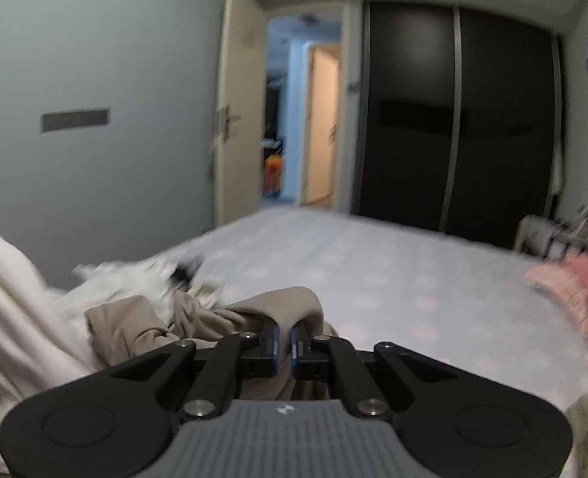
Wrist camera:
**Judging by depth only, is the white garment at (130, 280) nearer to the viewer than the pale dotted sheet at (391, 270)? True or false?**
True.

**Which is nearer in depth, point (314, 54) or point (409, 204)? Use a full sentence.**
Between point (314, 54) and point (409, 204), the lens is nearest to point (409, 204).

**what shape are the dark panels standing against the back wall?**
tall rectangles

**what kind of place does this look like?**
it looks like a bedroom, with clothes lying on a bed.

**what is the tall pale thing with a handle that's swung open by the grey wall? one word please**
door

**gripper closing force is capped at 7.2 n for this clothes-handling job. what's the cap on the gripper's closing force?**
the closing force is capped at 7.2 n.

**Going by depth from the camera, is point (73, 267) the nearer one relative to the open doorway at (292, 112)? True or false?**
True.

